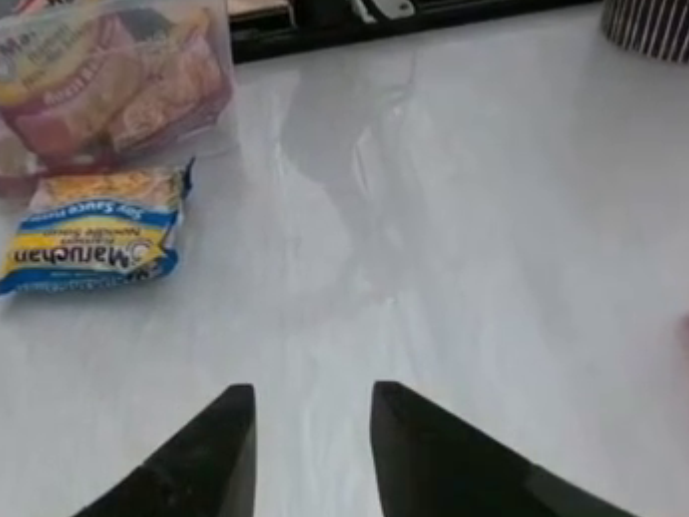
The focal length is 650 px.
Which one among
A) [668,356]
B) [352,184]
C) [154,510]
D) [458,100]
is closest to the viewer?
[154,510]

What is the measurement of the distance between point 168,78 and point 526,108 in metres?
0.272

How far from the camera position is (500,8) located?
62.6 centimetres

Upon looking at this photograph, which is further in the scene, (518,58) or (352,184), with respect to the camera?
(518,58)

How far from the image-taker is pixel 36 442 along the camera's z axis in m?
0.341

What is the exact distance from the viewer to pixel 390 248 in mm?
431

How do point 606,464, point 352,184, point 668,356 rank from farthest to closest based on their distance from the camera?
point 352,184
point 668,356
point 606,464

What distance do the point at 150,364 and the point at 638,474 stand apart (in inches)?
10.30

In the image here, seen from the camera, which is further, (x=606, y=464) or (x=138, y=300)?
(x=138, y=300)

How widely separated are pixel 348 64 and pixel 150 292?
0.972ft

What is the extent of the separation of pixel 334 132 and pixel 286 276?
0.156m

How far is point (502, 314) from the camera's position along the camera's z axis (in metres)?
0.387

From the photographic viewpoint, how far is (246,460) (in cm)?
8.0

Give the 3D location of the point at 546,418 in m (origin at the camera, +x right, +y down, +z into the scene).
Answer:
(0.100, 0.081, 0.339)

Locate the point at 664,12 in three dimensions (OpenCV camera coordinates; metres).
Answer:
(0.237, -0.184, 0.539)

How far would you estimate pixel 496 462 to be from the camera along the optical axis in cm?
7.7

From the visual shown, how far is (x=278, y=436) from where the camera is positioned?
33.8 centimetres

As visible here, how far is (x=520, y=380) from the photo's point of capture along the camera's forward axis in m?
0.356

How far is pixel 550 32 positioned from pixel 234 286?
1.233 ft

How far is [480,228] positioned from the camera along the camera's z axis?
17.28 inches

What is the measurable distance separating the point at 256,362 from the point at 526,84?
32.9 centimetres

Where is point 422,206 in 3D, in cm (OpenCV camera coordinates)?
(5.1, -3.5, 45.7)

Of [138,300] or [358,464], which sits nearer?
[358,464]
